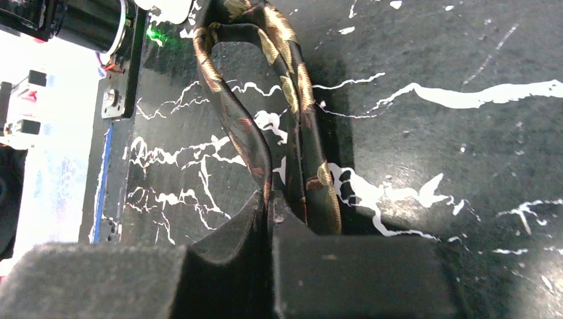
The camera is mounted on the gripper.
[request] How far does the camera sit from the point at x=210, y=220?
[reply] approx. 19.3 centimeters
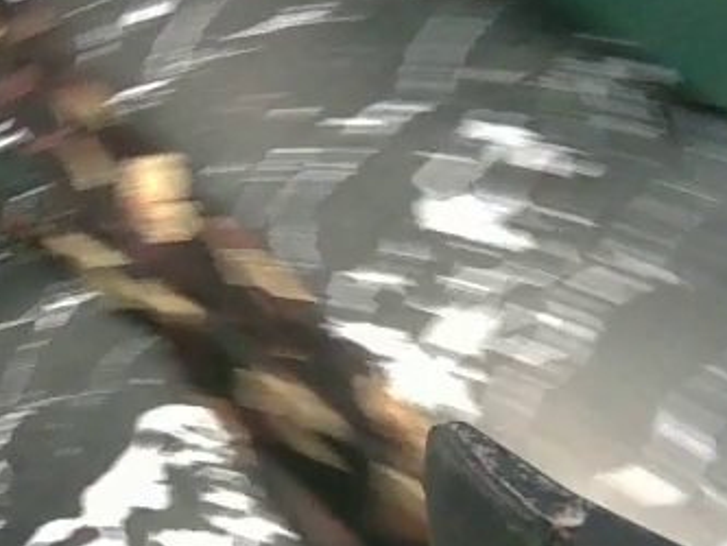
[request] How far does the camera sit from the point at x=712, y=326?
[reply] approx. 27.8 centimeters
